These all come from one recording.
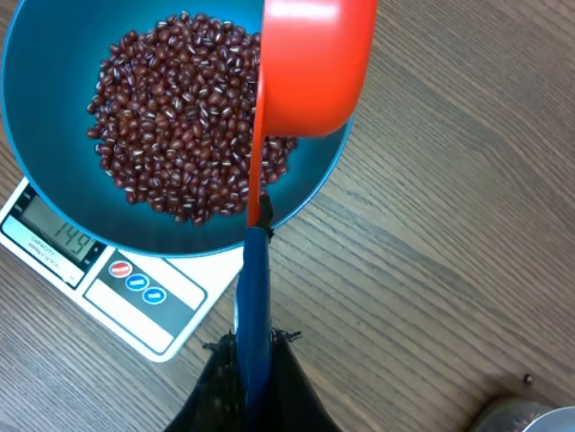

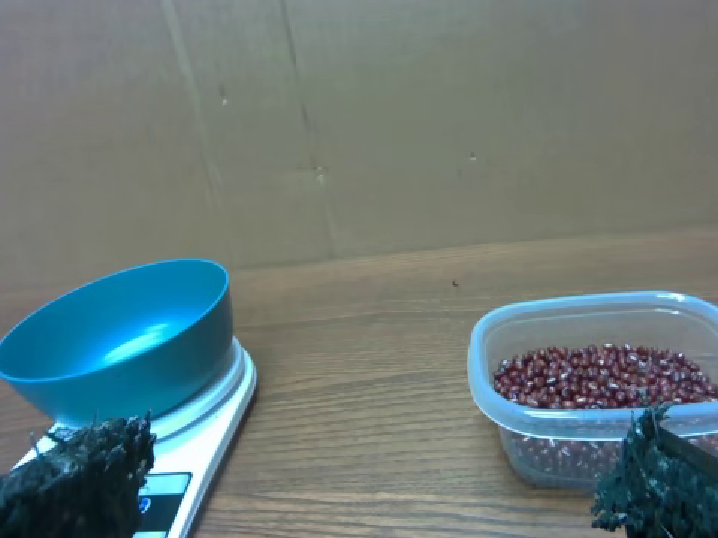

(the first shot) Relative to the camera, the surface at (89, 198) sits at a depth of 7.5 in.
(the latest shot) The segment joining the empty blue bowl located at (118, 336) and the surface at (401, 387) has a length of 10.1 in.
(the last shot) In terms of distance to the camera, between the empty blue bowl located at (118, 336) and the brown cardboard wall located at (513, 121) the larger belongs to the brown cardboard wall.
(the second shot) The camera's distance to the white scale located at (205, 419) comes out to 14.4 in.
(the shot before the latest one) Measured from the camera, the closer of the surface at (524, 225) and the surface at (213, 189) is the surface at (213, 189).
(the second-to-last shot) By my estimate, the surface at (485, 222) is 11.4 in from the camera.
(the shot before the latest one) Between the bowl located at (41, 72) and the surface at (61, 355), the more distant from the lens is the surface at (61, 355).
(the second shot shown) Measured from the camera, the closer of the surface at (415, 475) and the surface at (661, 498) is the surface at (661, 498).
